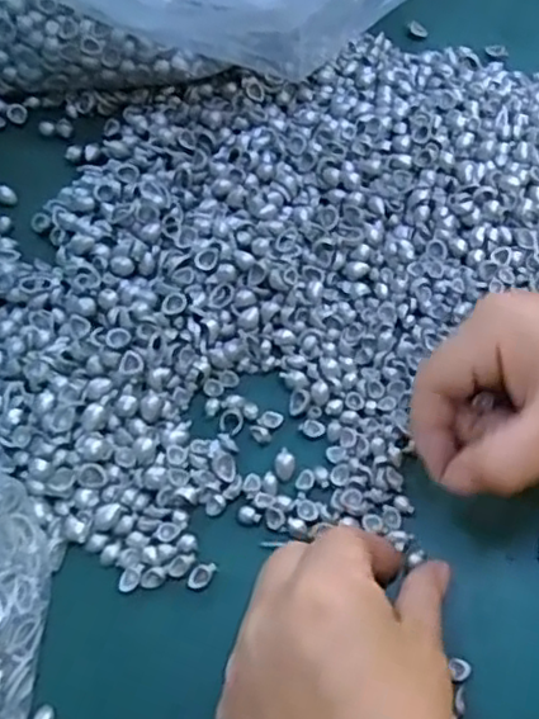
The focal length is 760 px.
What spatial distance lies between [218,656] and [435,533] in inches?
3.84

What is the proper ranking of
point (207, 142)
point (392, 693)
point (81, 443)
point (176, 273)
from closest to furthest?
point (392, 693) < point (81, 443) < point (176, 273) < point (207, 142)

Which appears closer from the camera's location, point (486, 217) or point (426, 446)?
point (426, 446)

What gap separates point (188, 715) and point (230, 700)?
0.048 metres

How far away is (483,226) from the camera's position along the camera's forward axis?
15.14 inches

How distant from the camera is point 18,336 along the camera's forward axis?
1.244ft

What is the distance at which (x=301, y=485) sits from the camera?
34.3 cm

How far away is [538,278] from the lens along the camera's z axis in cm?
37.9

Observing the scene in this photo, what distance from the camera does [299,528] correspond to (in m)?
0.334

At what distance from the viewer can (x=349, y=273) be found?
390 mm

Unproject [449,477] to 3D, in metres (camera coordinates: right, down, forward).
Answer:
(0.070, 0.044, 0.298)

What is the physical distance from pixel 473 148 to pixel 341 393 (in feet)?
0.526

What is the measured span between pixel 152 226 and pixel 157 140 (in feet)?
0.203

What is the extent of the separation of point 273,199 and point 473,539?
19.6cm

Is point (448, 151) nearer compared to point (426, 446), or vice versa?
point (426, 446)

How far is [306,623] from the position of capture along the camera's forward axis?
0.251 metres

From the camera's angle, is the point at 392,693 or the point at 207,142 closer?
the point at 392,693

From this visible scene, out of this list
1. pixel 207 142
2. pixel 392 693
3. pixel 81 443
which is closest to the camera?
pixel 392 693

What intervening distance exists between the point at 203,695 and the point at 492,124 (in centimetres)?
31.3

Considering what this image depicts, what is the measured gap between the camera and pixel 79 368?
370 mm

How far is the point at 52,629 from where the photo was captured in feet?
1.068

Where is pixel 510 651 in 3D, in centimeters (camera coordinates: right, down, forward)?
(9.6, 11.2, 30.8)

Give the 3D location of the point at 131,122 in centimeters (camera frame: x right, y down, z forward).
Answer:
(-8.0, -14.1, 44.8)
